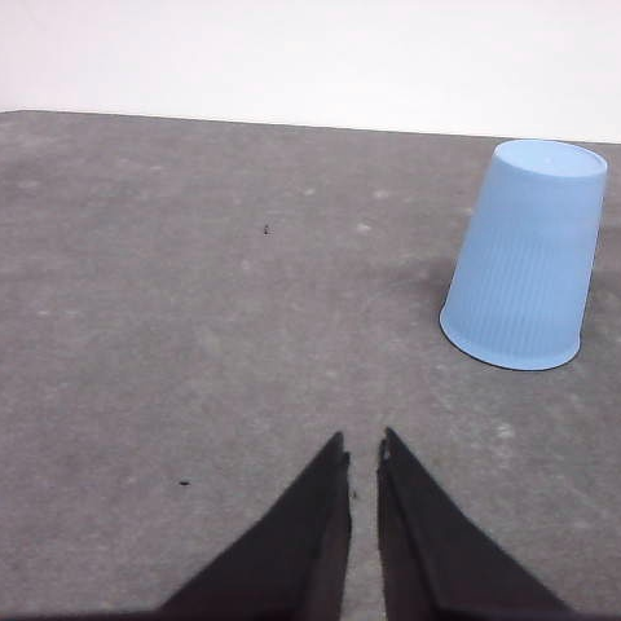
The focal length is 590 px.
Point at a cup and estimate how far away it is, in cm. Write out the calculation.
Position in the image: (515, 304)
Endpoints: (504, 367), (540, 139)
Size in the image = sqrt((540 - 504)^2 + (367 - 139)^2) = 231 px
Real size: about 12.6 cm
Depth = focal length * real size / size in the image = 590 * 12.6 / 231 = 32.2 cm
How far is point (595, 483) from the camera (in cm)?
26.7
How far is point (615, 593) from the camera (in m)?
0.22
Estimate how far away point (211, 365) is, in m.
0.32
